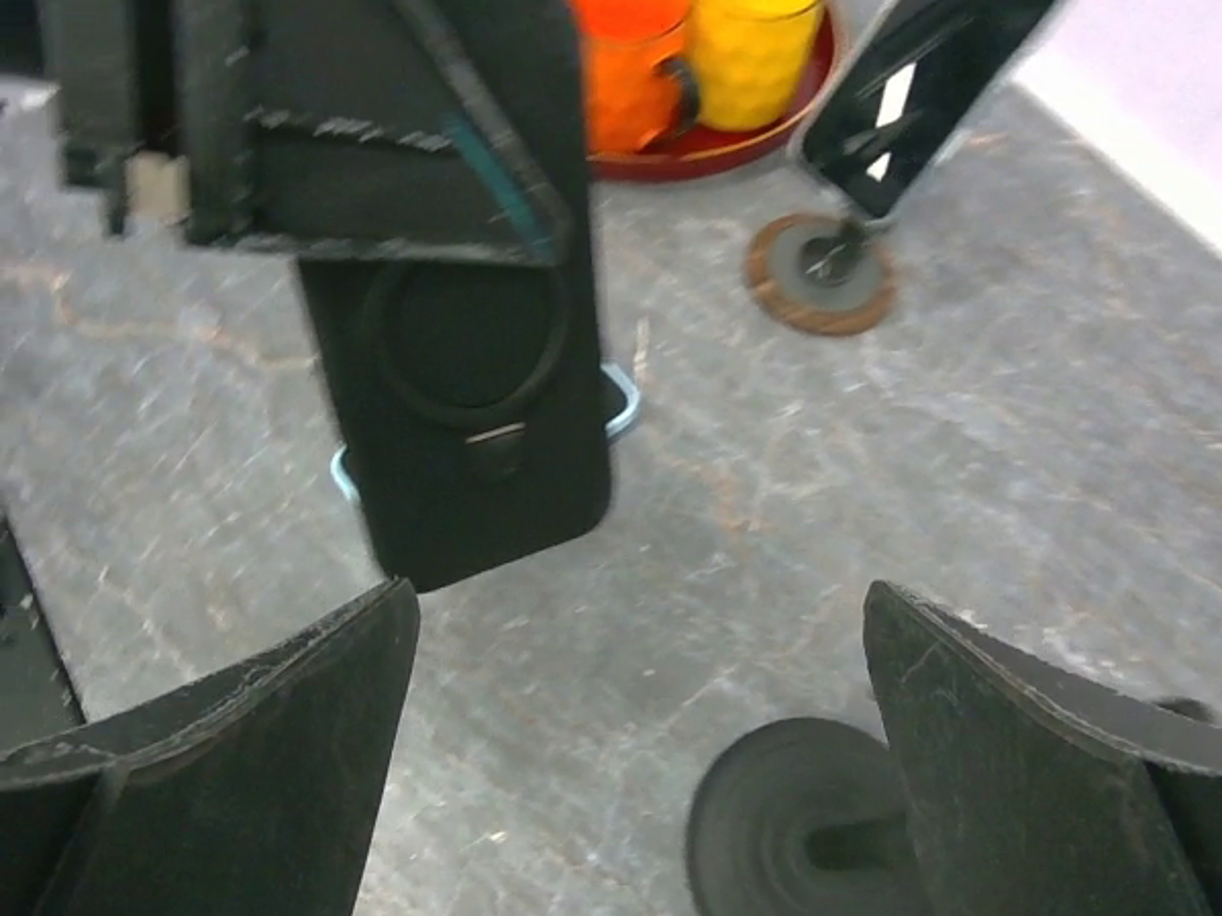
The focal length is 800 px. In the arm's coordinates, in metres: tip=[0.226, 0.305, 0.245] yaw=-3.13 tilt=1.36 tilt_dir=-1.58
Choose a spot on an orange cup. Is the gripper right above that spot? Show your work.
Orange cup: pixel (641, 90)
Going straight down, the gripper lands at: (599, 788)
Error right in the picture: about 0.013 m
Error up in the picture: about 0.381 m
Picture right, in the arm's axes = (cos(yaw), sin(yaw)) = (cos(-3.13), sin(-3.13)) = (-1.000, -0.012)
Picture up, in the arm's axes = (-sin(yaw), cos(yaw)) = (0.012, -1.000)
Move = error right * picture right + error up * picture up = 0.013 * (-1.000, -0.012) + 0.381 * (0.012, -1.000) = (-0.008, -0.381) m
Target = tip + move = (0.226, 0.305) + (-0.008, -0.381) = (0.218, -0.076) m
Distance to move = sqrt((-0.008)^2 + (-0.381)^2) = 0.381 m
Lined up (within 0.02 m)? 0.381 >= 0.02, so no
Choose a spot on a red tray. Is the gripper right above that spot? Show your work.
Red tray: pixel (704, 151)
Going straight down, the gripper lands at: (599, 788)
Error right in the picture: about 0.055 m
Error up in the picture: about 0.368 m
Picture right, in the arm's axes = (cos(yaw), sin(yaw)) = (cos(-3.13), sin(-3.13)) = (-1.000, -0.012)
Picture up, in the arm's axes = (-sin(yaw), cos(yaw)) = (0.012, -1.000)
Move = error right * picture right + error up * picture up = 0.055 * (-1.000, -0.012) + 0.368 * (0.012, -1.000) = (-0.051, -0.369) m
Target = tip + move = (0.226, 0.305) + (-0.051, -0.369) = (0.175, -0.064) m
Distance to move = sqrt((-0.051)^2 + (-0.369)^2) = 0.373 m
Lined up (within 0.02 m)? 0.373 >= 0.02, so no
